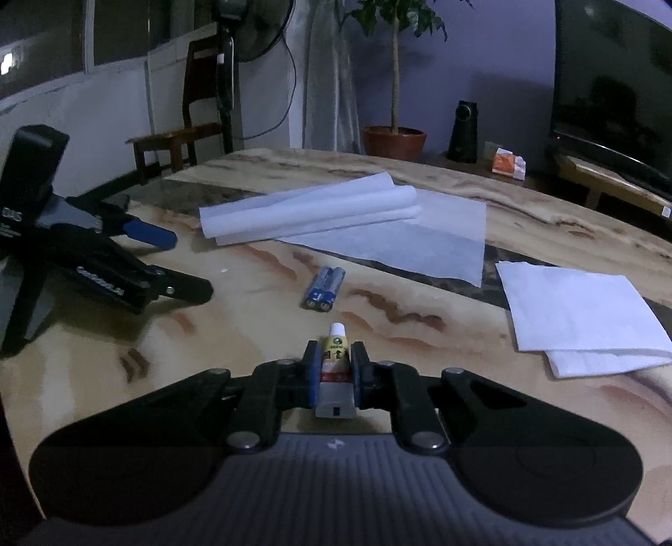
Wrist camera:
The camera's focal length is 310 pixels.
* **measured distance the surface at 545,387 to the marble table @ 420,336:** 0.09 metres
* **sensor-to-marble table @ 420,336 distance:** 0.19 metres
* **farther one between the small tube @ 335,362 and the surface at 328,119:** The surface at 328,119
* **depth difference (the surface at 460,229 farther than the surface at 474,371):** 0.16 metres
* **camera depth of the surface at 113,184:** 1.92 metres
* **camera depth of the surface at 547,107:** 0.98 metres
